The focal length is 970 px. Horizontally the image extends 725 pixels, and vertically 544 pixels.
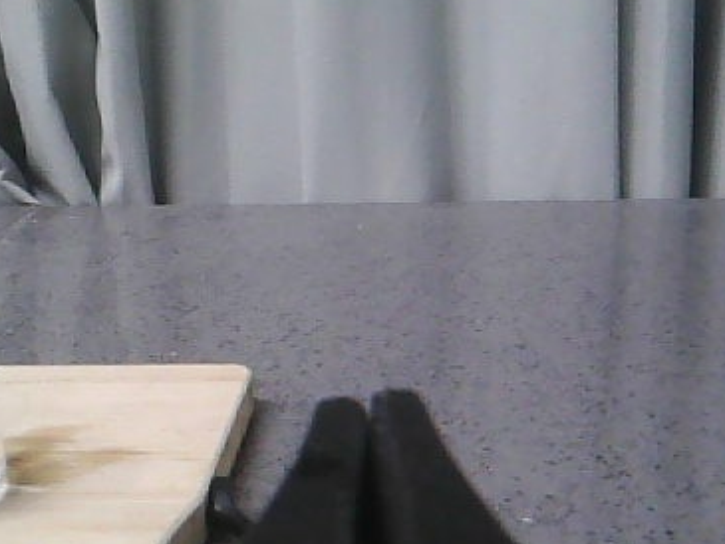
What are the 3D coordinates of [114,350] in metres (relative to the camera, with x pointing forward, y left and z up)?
(0.472, 0.119, -0.037)

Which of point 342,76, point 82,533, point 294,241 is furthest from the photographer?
point 342,76

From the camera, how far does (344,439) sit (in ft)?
0.333

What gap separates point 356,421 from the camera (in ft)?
0.346

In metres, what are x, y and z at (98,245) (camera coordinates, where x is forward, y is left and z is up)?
(0.634, 0.171, 0.018)

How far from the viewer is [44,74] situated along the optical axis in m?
0.684

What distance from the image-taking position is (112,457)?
338mm

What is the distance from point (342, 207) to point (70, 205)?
205mm

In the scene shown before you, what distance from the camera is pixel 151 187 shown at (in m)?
0.735

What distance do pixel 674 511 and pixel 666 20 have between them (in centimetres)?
43.7

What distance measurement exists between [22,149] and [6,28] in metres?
0.094

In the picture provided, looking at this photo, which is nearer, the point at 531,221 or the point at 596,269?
the point at 596,269

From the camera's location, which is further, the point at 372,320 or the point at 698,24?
the point at 698,24

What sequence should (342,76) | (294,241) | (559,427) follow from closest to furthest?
(559,427) < (294,241) < (342,76)

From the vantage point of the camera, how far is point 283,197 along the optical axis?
736 millimetres

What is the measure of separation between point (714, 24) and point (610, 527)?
0.480 meters

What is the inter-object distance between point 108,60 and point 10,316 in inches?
9.55

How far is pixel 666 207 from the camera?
68.4 centimetres

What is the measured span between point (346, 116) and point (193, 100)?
0.121 meters

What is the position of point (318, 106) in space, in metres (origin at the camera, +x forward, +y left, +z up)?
(0.700, 0.032, 0.120)

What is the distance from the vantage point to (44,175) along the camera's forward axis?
727 millimetres

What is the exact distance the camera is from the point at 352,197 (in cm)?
72.2

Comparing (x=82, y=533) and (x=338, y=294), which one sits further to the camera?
(x=338, y=294)
